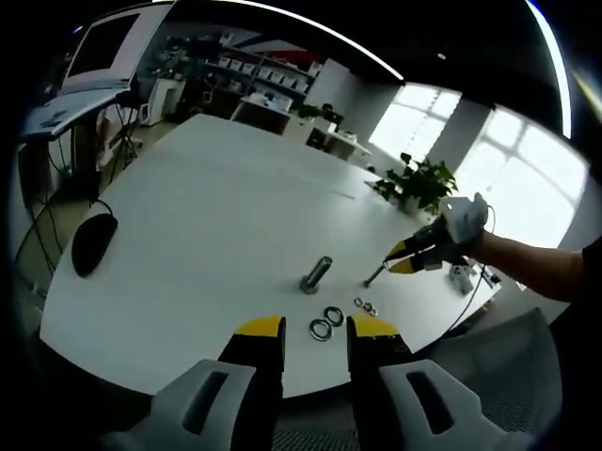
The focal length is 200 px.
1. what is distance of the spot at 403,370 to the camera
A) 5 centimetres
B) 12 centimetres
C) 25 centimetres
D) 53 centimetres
A
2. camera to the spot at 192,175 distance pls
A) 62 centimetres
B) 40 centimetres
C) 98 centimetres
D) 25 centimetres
B
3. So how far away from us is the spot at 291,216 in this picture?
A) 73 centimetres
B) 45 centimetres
B
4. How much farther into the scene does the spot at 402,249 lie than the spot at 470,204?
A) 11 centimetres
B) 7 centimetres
A
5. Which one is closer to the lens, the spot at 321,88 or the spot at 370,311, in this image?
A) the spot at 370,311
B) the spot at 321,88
A
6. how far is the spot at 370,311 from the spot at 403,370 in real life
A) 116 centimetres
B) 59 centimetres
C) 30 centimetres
C
